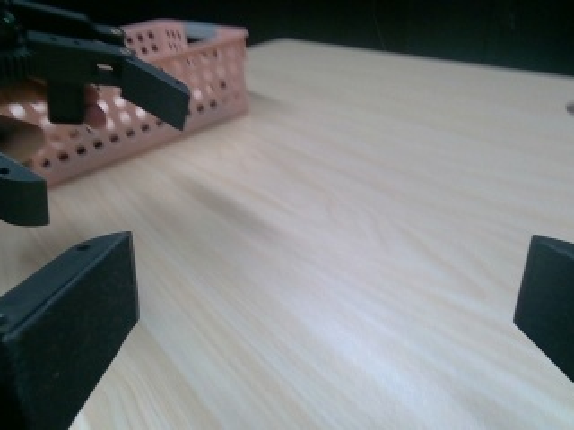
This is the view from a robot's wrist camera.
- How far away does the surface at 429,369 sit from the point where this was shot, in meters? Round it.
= 0.16
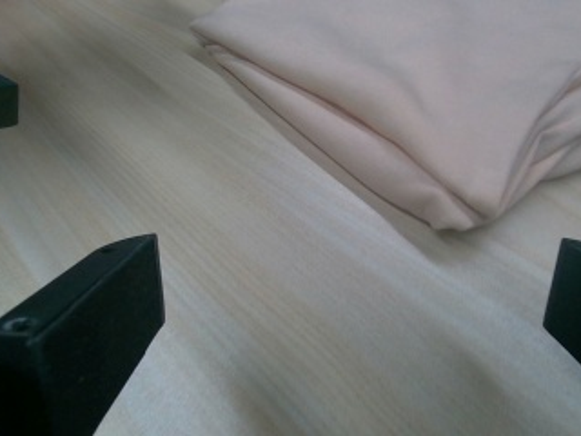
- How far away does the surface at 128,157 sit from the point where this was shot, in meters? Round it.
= 0.17
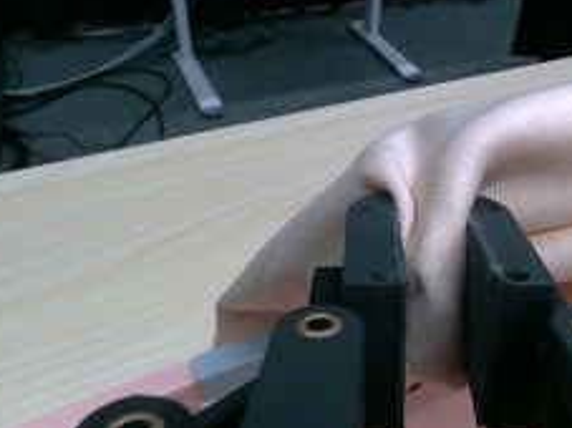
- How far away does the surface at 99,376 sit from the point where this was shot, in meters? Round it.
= 0.29
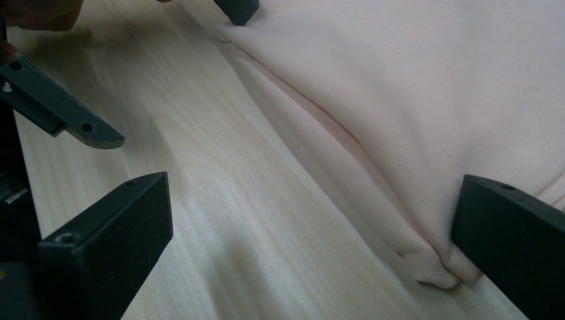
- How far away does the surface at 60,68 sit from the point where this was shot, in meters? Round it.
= 0.19
